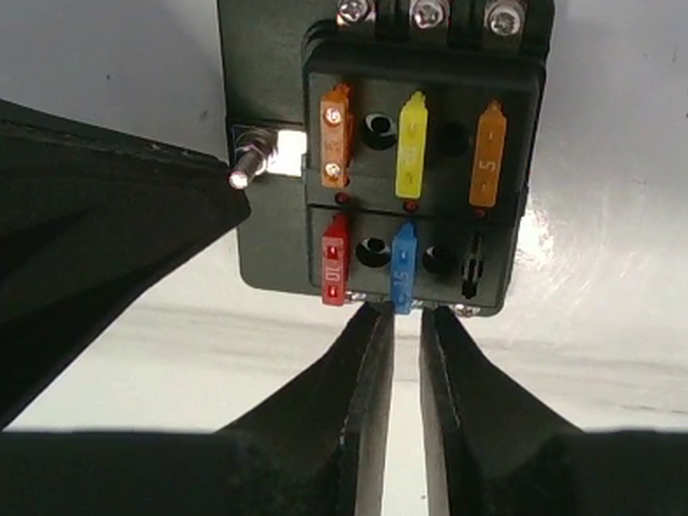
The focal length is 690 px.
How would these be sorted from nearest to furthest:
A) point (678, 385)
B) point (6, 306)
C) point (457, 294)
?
1. point (6, 306)
2. point (457, 294)
3. point (678, 385)

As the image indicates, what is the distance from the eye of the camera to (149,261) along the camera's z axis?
0.502 feet

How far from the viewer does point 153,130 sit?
175 millimetres

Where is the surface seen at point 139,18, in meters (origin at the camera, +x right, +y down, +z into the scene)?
(-0.046, -0.054, 0.158)

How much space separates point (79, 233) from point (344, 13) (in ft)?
0.219

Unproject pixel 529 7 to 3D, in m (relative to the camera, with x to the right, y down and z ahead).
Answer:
(0.037, -0.050, 0.133)

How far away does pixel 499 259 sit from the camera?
0.151m

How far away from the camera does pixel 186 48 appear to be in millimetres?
159

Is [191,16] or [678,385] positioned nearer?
[191,16]

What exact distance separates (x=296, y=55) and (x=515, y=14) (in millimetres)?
47

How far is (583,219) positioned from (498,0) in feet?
0.195

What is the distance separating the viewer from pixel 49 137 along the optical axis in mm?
131

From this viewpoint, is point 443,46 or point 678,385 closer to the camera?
point 443,46

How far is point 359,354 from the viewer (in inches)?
4.34

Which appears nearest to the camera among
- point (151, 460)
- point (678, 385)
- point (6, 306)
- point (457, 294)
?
point (151, 460)

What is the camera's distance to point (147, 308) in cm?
21.2

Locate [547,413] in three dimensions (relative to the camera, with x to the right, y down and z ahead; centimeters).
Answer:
(2.6, 2.0, 8.6)

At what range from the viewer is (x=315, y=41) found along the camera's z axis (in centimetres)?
14.0

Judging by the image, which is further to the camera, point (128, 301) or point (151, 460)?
point (128, 301)

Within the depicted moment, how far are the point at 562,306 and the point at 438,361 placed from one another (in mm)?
80

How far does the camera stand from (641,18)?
0.133 m

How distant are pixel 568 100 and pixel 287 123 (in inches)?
2.49

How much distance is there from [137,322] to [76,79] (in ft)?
0.255
